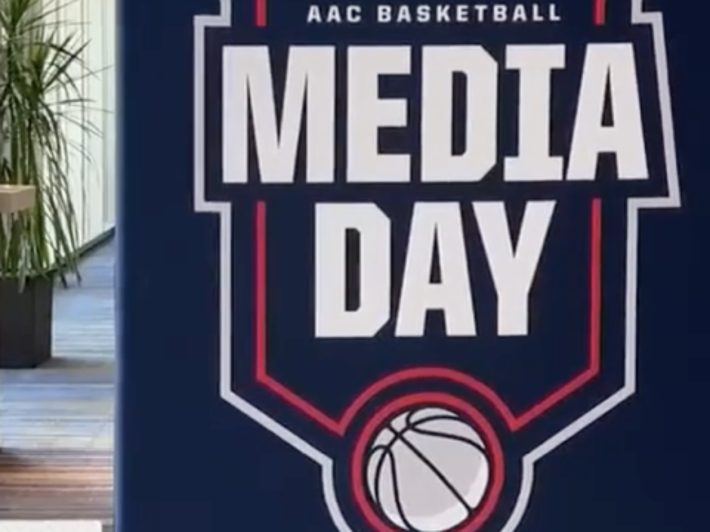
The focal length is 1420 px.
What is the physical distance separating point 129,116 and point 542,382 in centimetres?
42

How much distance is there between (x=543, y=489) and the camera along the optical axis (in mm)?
1243

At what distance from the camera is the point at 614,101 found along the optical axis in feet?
3.90

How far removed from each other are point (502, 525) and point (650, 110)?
0.38m

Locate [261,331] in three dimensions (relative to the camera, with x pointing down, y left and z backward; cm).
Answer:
(6, 8, -121)

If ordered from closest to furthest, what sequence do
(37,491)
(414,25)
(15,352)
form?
1. (414,25)
2. (37,491)
3. (15,352)

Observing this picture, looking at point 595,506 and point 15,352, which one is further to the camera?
point 15,352

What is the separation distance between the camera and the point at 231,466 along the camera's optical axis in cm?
124

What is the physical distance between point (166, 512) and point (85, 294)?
841 cm

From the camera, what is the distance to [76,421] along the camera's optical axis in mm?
5715

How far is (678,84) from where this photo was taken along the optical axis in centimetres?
119

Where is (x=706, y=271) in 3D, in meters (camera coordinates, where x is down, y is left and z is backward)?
(0.00, -0.30, -1.21)

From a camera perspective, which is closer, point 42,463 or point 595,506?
point 595,506

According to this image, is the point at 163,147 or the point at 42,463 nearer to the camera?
the point at 163,147

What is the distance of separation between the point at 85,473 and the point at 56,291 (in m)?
4.88

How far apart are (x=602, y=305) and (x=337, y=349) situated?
0.75ft

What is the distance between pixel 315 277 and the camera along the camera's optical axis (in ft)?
3.95

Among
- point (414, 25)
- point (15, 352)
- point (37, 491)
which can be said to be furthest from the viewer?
point (15, 352)

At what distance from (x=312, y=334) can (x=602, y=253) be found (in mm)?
256

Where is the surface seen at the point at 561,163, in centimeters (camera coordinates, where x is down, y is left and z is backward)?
(-9, -17, -119)

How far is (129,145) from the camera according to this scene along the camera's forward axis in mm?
1181

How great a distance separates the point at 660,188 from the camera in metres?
1.20

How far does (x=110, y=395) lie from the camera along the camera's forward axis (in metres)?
6.17
